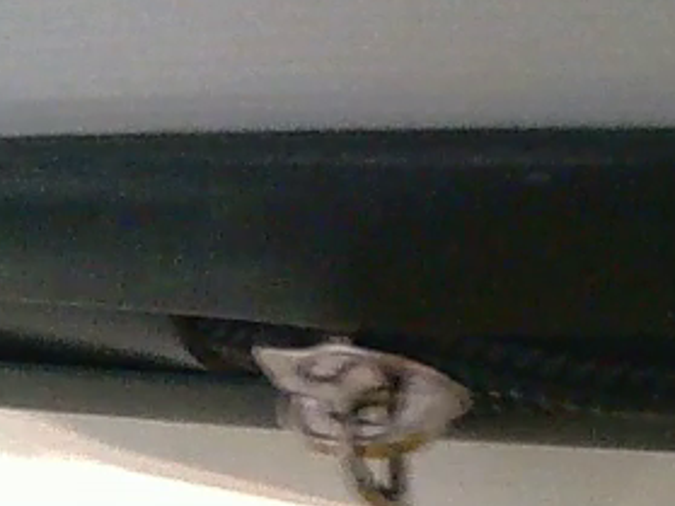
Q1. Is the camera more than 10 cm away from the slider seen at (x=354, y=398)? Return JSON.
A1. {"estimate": false}

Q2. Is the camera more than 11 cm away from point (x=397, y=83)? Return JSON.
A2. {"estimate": false}

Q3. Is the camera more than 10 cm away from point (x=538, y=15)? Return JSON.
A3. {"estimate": false}

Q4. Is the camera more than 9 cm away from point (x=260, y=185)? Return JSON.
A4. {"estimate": false}

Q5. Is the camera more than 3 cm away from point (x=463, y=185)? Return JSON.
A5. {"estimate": true}

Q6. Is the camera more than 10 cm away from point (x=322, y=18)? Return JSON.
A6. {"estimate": false}

